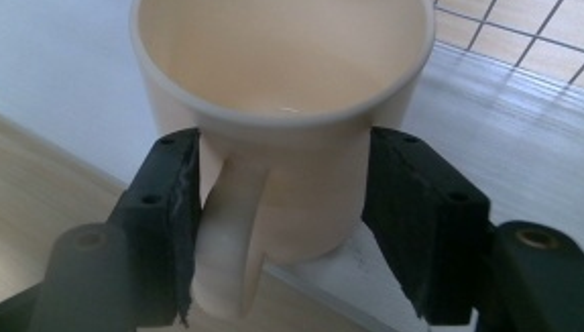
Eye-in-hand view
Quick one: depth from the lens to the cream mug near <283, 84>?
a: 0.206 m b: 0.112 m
a
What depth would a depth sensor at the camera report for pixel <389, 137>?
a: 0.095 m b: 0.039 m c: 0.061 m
a
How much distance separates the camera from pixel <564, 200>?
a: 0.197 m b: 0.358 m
a
